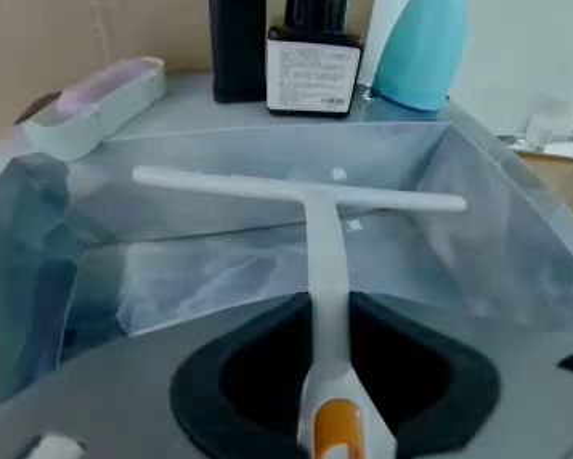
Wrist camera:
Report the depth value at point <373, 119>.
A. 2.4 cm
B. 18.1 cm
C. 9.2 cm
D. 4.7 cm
B.
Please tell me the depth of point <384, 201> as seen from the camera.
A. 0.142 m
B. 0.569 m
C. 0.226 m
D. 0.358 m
A.
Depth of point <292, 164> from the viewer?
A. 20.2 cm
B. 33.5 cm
A.
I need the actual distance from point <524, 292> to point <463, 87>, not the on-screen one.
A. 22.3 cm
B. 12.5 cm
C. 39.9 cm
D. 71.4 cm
D.
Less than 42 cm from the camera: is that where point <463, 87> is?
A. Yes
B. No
B.
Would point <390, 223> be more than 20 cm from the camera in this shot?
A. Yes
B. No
A.
